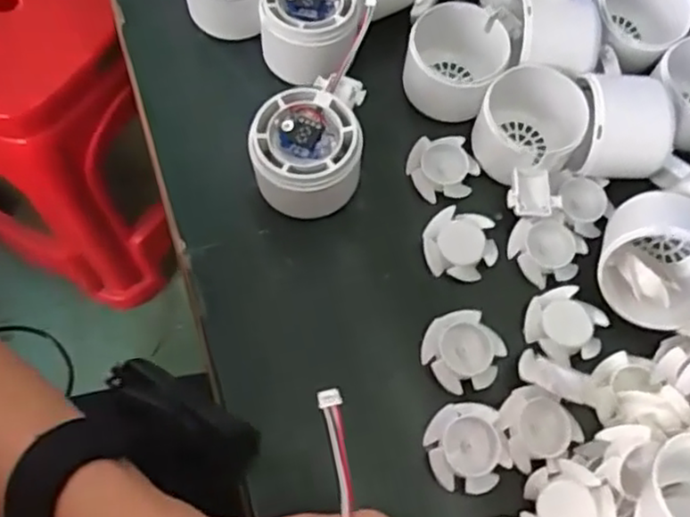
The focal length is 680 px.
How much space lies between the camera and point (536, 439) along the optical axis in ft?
1.16

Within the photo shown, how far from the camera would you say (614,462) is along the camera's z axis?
319 millimetres

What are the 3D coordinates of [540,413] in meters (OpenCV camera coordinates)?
(0.101, 0.078, 0.356)

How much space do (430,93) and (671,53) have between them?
149mm

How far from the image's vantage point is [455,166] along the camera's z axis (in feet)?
1.34

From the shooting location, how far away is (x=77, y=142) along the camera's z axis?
2.504 feet

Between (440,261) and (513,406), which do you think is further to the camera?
(440,261)

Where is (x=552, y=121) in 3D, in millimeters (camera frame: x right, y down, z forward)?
(129, -86, 415)

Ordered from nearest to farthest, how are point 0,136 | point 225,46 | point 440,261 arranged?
point 440,261, point 225,46, point 0,136

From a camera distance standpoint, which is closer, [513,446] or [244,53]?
[513,446]

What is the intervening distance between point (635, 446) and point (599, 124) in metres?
0.16

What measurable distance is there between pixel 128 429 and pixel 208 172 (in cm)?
27.4

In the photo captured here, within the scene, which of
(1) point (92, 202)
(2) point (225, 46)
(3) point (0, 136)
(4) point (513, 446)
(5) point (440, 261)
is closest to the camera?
(4) point (513, 446)

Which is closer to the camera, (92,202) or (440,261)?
(440,261)

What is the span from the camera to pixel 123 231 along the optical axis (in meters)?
0.95

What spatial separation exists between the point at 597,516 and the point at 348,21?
0.28 meters

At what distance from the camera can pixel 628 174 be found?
1.266 feet

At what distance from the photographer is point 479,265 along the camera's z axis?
0.38m

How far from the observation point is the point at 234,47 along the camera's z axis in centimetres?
43.4

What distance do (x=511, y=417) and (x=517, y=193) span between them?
0.392ft

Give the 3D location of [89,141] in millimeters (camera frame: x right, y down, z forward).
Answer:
(-287, -134, 771)

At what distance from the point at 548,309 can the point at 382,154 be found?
0.13 m

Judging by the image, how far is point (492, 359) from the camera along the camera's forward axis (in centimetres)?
35.6
